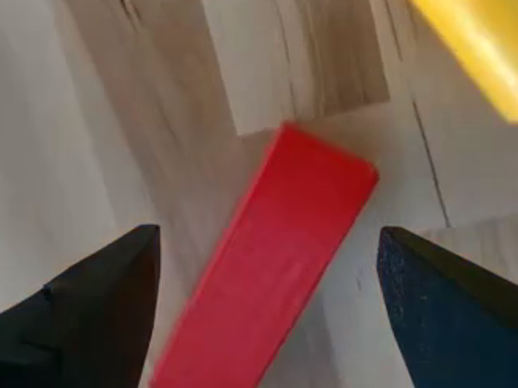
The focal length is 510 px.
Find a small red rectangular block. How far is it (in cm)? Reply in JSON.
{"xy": [308, 195], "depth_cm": 13.8}
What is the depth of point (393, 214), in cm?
15.1
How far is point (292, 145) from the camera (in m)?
0.14
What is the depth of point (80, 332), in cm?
6.3
